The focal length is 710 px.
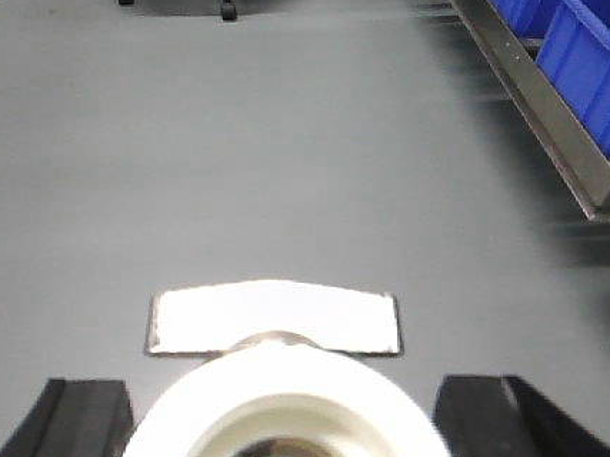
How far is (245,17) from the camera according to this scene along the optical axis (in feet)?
7.295

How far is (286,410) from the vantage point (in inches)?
4.26

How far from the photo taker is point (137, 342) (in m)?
1.402

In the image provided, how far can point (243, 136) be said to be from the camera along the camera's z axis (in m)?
1.834

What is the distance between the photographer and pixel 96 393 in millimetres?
111

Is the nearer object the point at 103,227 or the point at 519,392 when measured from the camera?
the point at 519,392

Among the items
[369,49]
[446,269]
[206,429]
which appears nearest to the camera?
[206,429]

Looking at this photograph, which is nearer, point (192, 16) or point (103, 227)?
point (103, 227)

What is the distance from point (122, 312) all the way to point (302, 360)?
139.8 centimetres

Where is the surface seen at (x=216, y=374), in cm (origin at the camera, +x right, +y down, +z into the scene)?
(-1.4, 2.3, 10.9)

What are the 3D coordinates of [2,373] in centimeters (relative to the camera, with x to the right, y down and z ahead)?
(-58.1, 27.9, 134.4)

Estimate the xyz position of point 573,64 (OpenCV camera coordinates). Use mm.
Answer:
(493, -301, 1329)

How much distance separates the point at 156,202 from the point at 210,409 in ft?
5.238

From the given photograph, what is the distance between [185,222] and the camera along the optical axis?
162.0cm

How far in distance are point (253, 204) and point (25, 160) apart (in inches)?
23.43

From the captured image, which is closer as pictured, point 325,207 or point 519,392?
point 519,392

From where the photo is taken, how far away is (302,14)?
2.234 m

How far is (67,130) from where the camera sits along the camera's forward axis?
6.020ft

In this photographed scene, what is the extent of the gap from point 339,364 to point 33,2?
8.029 ft

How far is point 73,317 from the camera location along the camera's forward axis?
4.704ft

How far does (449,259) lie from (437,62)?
74.8 centimetres

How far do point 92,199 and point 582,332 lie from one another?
1.118m

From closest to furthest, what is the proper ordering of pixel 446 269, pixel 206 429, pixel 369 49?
1. pixel 206 429
2. pixel 446 269
3. pixel 369 49
